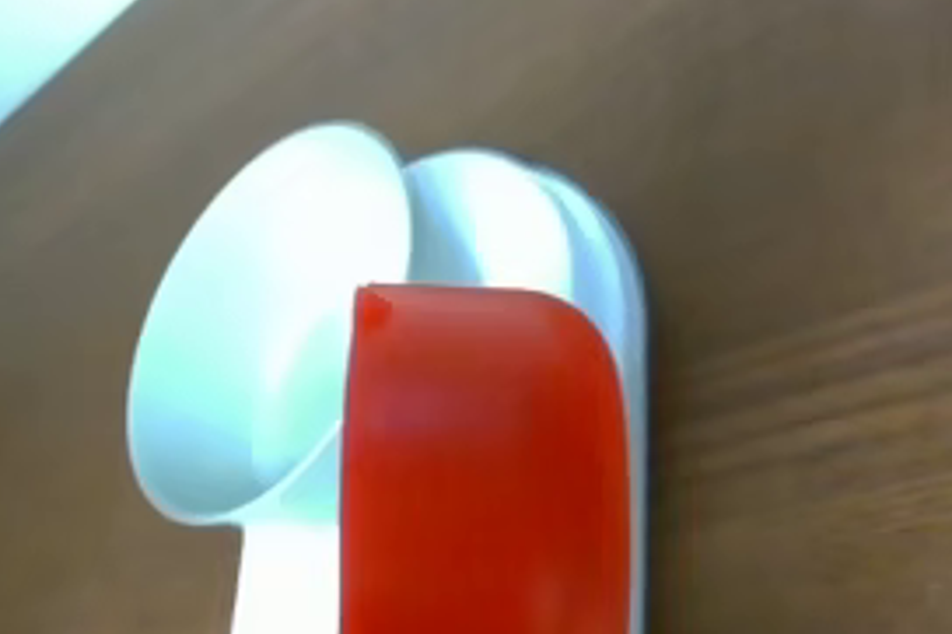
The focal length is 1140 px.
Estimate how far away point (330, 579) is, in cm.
34.7
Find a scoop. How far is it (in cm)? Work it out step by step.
Location: (484, 425)
Edge pixels: (339, 585), (626, 597)
Size in the image = √((626 − 339)² + (597 − 585)²) = 287 px
Real size ≈ 2.6 cm
Depth = focal length × real size ÷ size in the image = 1140 × 2.6 ÷ 287 = 10.3 cm
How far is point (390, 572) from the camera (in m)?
0.100
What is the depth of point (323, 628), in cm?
35.4
